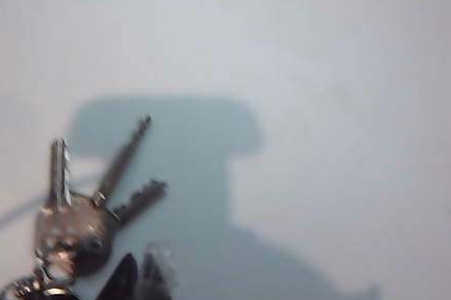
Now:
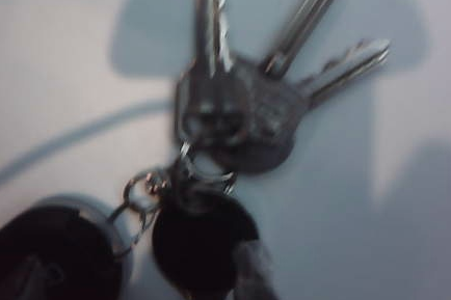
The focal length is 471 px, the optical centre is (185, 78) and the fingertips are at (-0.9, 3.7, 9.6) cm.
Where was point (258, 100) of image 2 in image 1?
[88, 224]
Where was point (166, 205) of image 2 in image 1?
out of view
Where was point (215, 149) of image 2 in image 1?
[61, 260]
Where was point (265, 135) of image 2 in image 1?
[92, 248]
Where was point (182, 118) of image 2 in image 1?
[39, 241]
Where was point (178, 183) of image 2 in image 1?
[36, 287]
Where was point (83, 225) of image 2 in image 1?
out of view
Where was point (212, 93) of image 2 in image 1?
[59, 222]
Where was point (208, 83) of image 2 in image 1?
[56, 215]
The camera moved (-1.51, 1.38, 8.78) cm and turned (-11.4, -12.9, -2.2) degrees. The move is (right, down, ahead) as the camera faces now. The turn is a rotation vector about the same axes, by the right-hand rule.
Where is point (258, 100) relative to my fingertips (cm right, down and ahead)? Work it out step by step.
In image 1: (88, 224)
Lens distortion: small
Without the rotation = (88, 224) rotated by (11.4, 12.9, 2.2) degrees = (194, 122)
Disparity in x = 194 - 258 = -64 px
Pixels from centre = 194 - 185 = 9 px
Depth = (focal length · move right - pixels from centre · move ahead) / disparity = (471 · (-1.51) - 9 · 8.78) / (-64) = (-711.21 - 79.02) / (-64) = -790.23 / (-64) = 12.3 cm
Right of the camera = (x - centre x) · depth / focal length = (258 - 185) · 12.3 / 471 = 1.9 cm
Down from the camera = (y - centre y) · depth / focal length = (100 - 78) · 12.3 / 471 = 0.6 cm
Offset = (right, down, depth) - fingertips = (1.9, 0.6, 12.3) - (-0.9, 3.7, 9.6) = (2.8, -3.1, 2.7) cm
Would the fingertips close on that exact spot? no
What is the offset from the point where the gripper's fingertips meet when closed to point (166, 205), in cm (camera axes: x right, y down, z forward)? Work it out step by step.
In image 1: out of view, so can't triangulate
Depth ≈ 12.6 cm
Right of the camera = (x - centre x) · depth / focal length = (166 - 185) · 12.6 / 471 = -0.5 cm
Down from the camera = (y - centre y) · depth / focal length = (205 - 78) · 12.6 / 471 = 3.4 cm
Offset = (right, down, depth) - fingertips = (-0.5, 3.4, 12.6) - (-0.9, 3.7, 9.6) = (0.4, -0.3, 3.0) cm
Would the fingertips close on that exact spot? no
